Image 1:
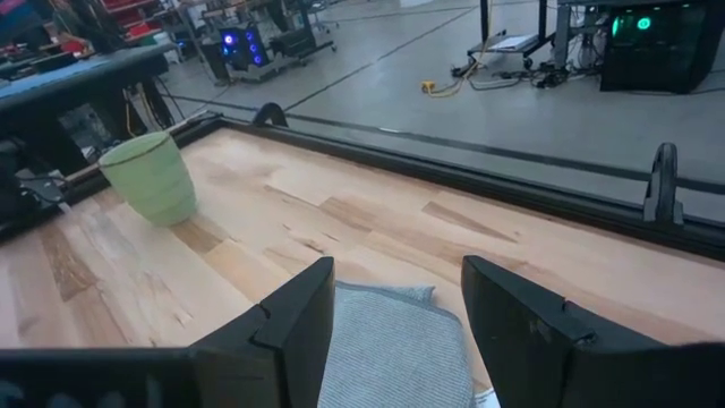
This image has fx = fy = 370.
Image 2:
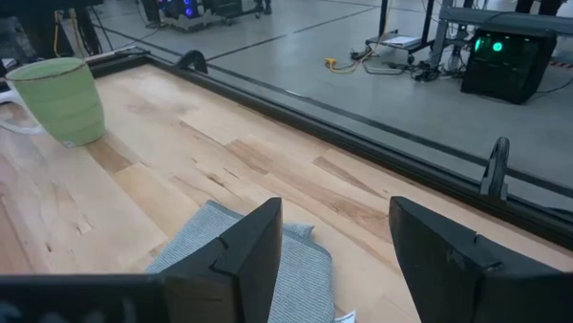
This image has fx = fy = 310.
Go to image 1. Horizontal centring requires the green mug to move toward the right.
